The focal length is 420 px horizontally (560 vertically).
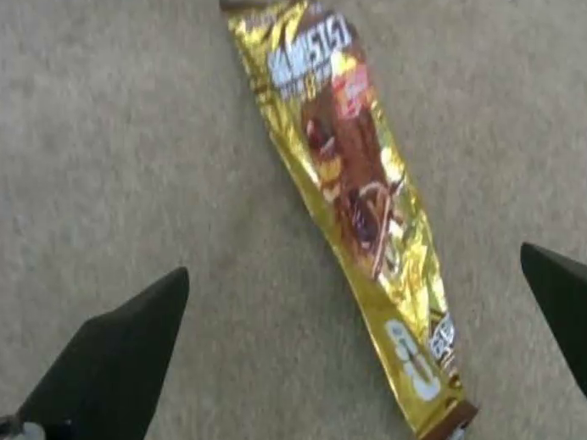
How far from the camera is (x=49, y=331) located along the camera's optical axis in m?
0.20

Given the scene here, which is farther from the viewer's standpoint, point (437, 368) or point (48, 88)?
point (48, 88)

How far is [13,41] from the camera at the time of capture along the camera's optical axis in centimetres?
25.2

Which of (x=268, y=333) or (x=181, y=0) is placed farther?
(x=181, y=0)

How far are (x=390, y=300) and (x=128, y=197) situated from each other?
0.469ft

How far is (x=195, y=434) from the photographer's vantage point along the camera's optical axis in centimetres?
19.3

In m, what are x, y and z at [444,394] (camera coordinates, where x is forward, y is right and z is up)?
(0.195, 0.073, -0.063)

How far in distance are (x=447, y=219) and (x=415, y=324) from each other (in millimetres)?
65

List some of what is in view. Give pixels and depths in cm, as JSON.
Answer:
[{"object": "gold-brown snack wrapper", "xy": [352, 199], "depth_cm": 22.4}]

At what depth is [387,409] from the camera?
20.5cm

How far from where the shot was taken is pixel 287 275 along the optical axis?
22.3cm

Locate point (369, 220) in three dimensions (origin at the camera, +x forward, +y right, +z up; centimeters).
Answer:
(22.0, 4.1, 0.0)

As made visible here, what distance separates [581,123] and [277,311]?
24.1cm

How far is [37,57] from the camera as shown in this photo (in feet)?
0.82

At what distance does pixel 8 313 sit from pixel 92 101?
9.5cm

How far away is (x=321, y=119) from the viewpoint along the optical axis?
23.7 centimetres

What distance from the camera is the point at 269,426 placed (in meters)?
0.20

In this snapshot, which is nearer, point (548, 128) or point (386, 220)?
point (386, 220)
